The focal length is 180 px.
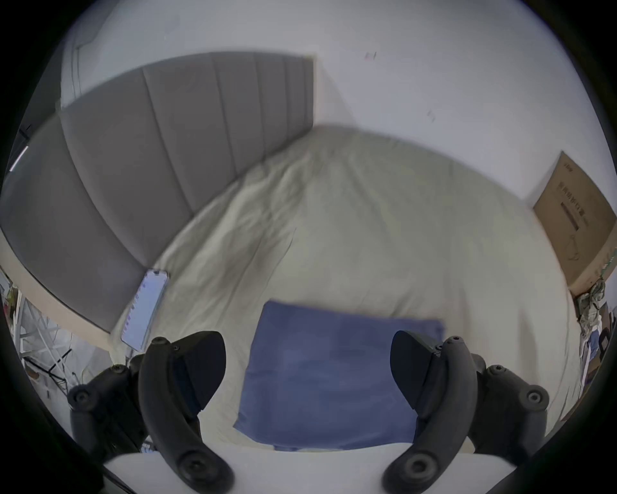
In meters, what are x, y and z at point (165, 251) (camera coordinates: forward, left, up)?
(0.297, 0.291, -0.009)

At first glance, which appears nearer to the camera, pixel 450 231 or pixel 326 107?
pixel 450 231

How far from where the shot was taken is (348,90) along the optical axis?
25.83 inches

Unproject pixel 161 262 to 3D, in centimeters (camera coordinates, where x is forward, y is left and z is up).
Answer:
(28.1, 29.1, -2.9)

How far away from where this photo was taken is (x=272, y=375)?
0.592 feet

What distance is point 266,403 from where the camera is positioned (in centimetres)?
15.5

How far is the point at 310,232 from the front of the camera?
33.3 centimetres

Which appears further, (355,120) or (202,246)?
(355,120)

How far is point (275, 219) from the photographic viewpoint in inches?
13.85

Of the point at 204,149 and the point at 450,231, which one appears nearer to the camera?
the point at 204,149

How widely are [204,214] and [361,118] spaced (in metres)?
0.853

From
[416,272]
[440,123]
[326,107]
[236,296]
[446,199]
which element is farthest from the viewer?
[326,107]

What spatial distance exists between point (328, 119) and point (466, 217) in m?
0.803

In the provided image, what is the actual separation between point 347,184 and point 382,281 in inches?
10.51

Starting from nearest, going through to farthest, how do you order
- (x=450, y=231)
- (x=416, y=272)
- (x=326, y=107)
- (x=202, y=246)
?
1. (x=416, y=272)
2. (x=202, y=246)
3. (x=450, y=231)
4. (x=326, y=107)

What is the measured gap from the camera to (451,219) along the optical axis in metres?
0.369

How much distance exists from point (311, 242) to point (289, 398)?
0.242 metres

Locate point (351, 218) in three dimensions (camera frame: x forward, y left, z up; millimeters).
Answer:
(356, -85, 59)

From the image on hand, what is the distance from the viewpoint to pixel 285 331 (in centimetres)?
21.9

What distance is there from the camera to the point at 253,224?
0.343m

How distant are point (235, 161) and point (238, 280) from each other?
12.73 inches

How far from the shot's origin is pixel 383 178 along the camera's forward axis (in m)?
0.465

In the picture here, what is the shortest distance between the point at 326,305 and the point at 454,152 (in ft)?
3.289
